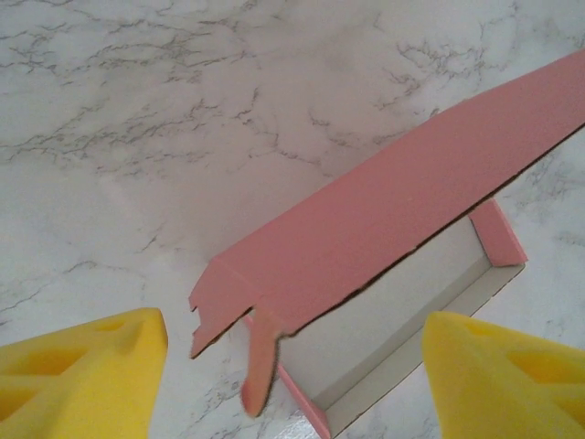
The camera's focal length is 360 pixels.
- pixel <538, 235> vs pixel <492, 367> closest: pixel <492, 367>
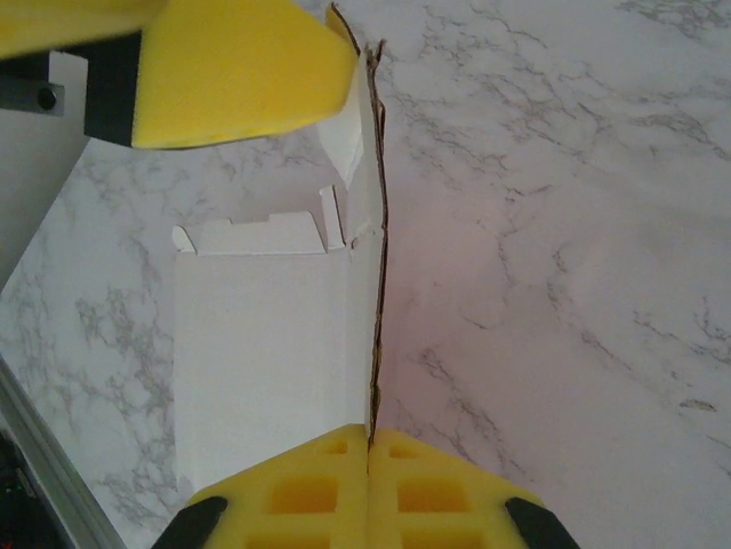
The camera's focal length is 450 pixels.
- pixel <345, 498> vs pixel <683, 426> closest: pixel <345, 498>
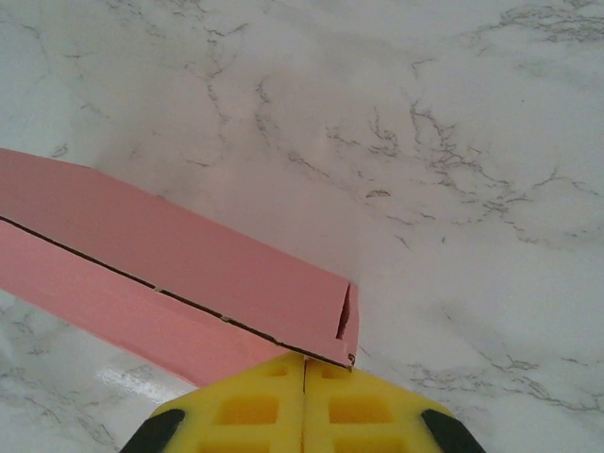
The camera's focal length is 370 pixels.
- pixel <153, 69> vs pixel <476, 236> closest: pixel <476, 236>
